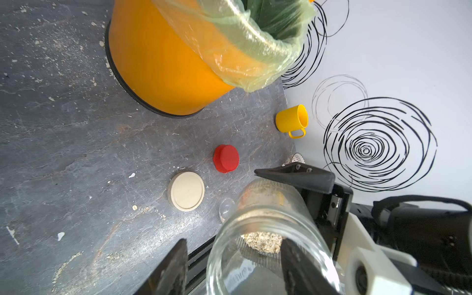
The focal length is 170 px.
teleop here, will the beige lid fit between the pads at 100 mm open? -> yes
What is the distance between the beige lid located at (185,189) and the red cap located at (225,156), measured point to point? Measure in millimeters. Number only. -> 124
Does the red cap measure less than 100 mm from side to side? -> yes
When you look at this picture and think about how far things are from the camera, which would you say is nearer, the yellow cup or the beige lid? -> beige lid
